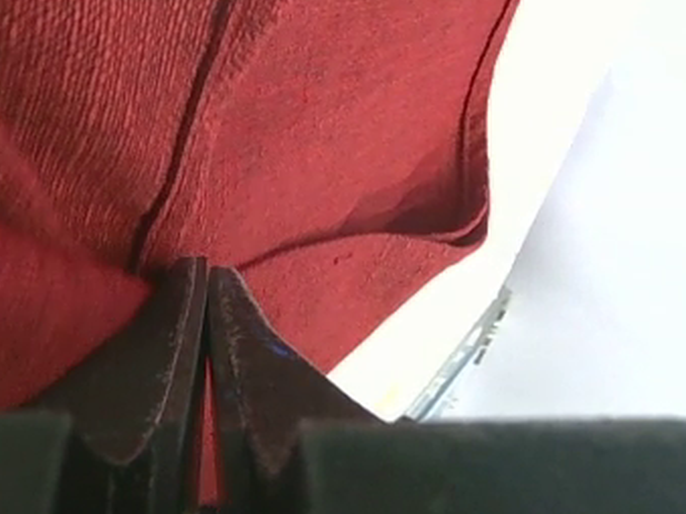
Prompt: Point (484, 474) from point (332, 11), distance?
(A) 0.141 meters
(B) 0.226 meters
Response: (A) 0.141 meters

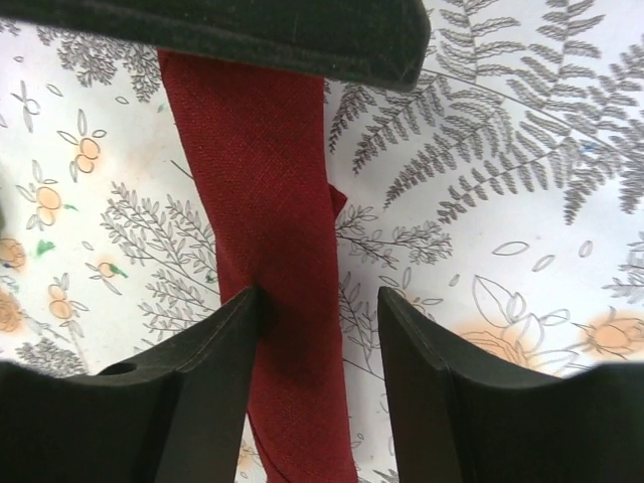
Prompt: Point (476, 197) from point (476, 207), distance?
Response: 0.004 meters

